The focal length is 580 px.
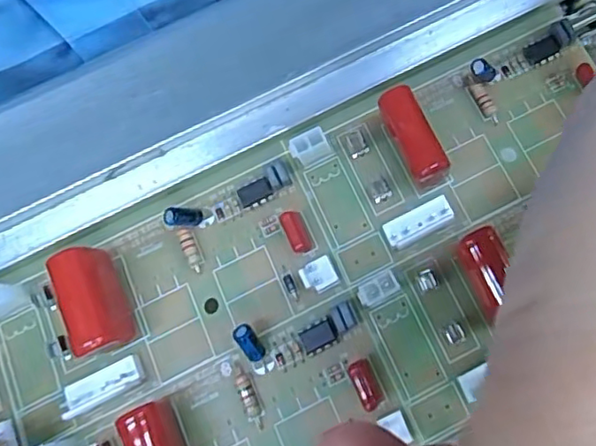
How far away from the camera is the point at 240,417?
6.65 inches

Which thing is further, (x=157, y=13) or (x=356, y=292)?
(x=157, y=13)

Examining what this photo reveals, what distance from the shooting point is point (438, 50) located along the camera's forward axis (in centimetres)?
16.6

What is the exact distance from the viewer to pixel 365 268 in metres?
0.167

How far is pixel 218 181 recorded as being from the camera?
17.9 centimetres

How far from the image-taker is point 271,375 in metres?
0.168

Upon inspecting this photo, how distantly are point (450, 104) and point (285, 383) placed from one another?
0.299ft

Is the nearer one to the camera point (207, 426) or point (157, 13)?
point (207, 426)

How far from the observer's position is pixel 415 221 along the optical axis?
0.536ft

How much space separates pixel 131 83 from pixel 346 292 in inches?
3.39

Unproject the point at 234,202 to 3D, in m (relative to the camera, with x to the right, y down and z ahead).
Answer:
(-0.017, -0.007, 0.177)

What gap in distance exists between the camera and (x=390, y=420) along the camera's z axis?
0.158 metres

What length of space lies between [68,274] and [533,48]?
143mm

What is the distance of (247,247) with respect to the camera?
0.174 metres

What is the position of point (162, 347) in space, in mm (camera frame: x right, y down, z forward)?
(-36, 33, 176)

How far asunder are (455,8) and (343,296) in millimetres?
90

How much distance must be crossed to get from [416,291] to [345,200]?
0.108 ft

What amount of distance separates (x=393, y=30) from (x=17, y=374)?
14.2 cm

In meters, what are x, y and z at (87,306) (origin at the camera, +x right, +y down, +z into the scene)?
(-0.052, 0.019, 0.162)

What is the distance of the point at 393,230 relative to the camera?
0.544 feet

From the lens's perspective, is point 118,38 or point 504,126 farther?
point 118,38
